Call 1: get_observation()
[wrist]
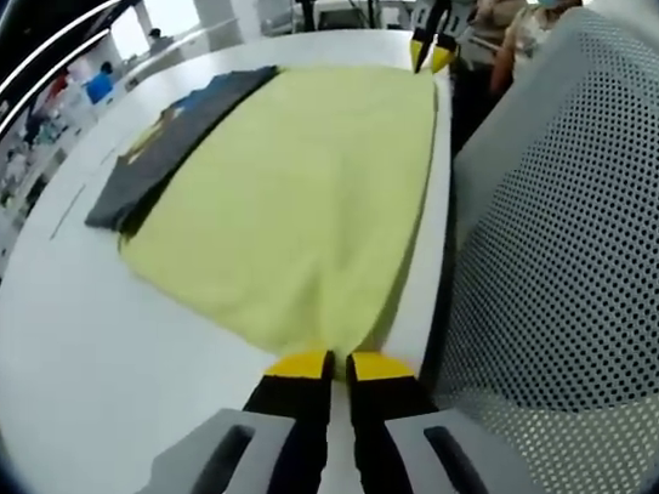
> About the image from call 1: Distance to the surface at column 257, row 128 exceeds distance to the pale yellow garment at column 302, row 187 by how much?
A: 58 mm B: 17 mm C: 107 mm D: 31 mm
A
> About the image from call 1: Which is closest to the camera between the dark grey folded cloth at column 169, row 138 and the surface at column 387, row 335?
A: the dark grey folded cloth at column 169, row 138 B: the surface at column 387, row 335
B
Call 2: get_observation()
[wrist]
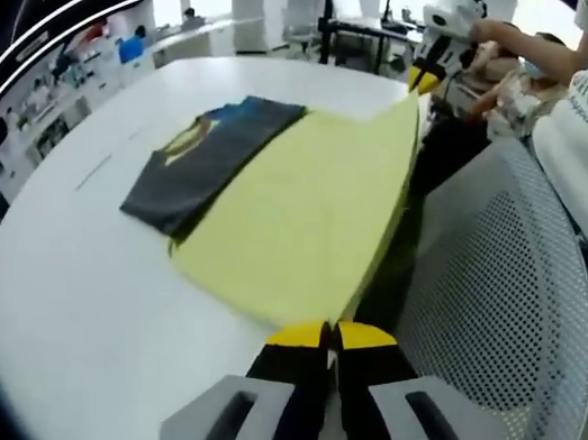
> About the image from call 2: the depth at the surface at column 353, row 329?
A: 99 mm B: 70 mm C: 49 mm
A
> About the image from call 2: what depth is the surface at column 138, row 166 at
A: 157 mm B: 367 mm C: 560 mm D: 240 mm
B
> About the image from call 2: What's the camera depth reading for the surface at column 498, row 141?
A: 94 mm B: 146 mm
B
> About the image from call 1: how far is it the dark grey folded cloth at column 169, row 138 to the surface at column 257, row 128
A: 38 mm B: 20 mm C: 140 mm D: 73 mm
C
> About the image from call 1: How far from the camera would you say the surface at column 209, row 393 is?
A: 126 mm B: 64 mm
A
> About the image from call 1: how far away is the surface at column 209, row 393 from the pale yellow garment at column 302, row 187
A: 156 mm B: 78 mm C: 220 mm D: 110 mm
A
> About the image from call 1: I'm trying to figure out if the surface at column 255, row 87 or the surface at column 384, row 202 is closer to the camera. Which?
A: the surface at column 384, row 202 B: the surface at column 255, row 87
A
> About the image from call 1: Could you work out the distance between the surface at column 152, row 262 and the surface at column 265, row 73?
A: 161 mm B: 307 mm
B
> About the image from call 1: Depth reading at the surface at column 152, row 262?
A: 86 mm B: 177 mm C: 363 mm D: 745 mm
B
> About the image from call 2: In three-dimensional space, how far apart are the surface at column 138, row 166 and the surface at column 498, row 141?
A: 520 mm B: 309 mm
A
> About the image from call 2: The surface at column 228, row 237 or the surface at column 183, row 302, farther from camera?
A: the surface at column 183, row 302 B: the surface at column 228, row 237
B
